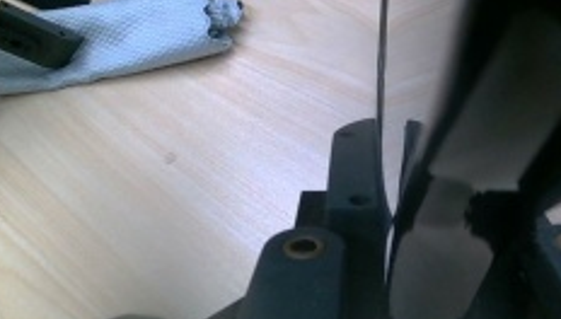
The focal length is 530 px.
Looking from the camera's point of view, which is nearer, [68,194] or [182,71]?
[68,194]

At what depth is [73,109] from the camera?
0.283 metres

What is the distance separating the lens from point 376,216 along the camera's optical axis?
0.077 m

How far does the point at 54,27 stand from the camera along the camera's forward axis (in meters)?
0.283

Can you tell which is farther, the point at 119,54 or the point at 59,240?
the point at 119,54

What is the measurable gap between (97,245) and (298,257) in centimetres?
17.5

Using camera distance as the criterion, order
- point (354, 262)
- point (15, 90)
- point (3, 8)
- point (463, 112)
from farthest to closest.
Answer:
point (15, 90), point (3, 8), point (354, 262), point (463, 112)

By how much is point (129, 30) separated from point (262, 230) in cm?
14.3

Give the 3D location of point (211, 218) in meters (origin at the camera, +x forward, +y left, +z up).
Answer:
(0.218, 0.026, -0.023)

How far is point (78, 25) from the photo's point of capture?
0.294m

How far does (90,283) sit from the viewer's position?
0.218m

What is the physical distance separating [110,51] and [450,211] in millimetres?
256

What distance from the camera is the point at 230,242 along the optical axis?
8.23 inches

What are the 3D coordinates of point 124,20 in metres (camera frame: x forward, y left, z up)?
(0.289, 0.081, 0.074)

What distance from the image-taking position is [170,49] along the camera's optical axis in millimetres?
272

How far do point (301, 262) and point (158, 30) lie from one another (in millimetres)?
232

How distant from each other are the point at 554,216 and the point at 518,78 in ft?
0.493

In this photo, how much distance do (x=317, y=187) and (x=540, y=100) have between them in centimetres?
16.5

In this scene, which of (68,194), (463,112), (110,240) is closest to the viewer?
(463,112)

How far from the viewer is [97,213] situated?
0.779 feet

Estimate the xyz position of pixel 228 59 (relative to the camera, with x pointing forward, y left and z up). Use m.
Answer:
(0.273, 0.025, 0.051)

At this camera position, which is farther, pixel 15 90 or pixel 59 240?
pixel 15 90

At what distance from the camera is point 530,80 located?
0.155 feet
